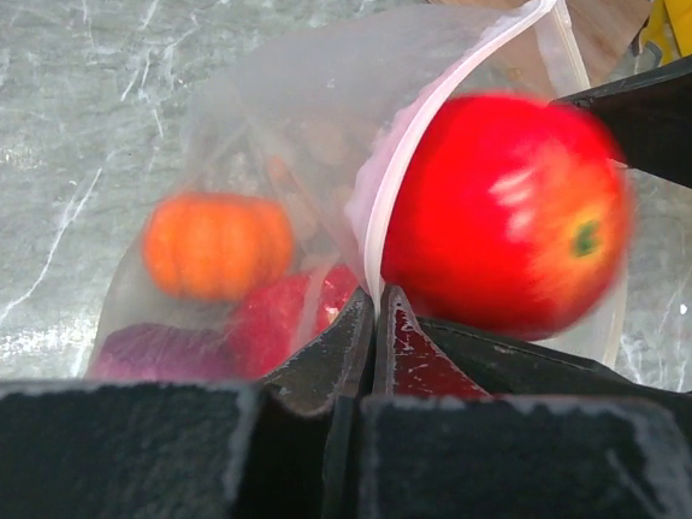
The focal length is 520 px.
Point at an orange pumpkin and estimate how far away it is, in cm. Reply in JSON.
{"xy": [217, 245], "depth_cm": 26.9}
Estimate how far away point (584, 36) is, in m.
0.508
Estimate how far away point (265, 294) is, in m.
0.261
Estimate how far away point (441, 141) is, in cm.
13.6
